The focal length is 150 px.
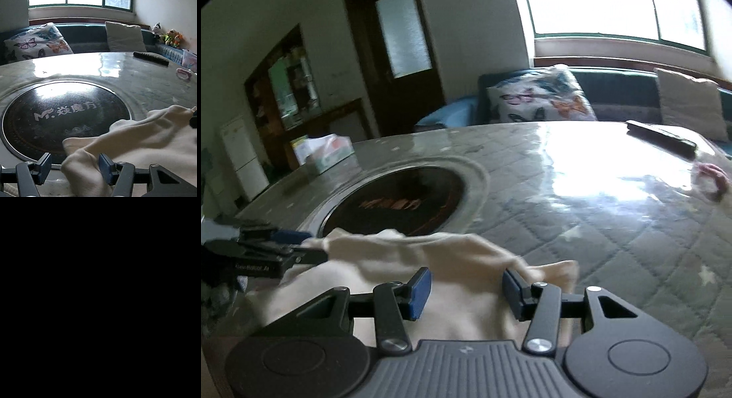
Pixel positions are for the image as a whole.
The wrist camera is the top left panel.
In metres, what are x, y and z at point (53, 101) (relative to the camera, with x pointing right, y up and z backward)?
(-0.088, -0.006, -0.285)

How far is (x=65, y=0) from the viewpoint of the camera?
2233mm

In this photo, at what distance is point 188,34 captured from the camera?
1.849 meters

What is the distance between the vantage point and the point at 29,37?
1.368m

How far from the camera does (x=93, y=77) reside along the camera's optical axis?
1.299 feet

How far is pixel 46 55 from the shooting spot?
1374 millimetres

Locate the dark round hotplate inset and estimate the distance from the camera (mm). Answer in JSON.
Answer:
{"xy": [54, 119], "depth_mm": 242}

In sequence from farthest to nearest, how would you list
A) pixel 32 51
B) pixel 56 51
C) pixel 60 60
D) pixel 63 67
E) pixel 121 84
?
pixel 56 51, pixel 32 51, pixel 60 60, pixel 63 67, pixel 121 84

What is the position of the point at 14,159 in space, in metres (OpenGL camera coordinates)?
(-0.110, -0.078, -0.164)

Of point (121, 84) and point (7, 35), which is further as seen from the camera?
point (7, 35)

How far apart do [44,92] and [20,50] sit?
1.237 meters

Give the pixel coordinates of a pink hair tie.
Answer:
[183,74]

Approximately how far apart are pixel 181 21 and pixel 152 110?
7.838 ft

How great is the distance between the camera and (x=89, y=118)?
0.254 m

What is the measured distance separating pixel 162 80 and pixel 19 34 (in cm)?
152.1

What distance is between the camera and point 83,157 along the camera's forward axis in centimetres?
15.1

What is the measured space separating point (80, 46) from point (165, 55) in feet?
4.278

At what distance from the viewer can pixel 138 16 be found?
2721mm

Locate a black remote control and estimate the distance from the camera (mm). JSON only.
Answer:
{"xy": [151, 58], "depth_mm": 627}

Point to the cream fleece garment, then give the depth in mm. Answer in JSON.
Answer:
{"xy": [155, 139], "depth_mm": 192}

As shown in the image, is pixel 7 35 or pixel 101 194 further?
pixel 7 35
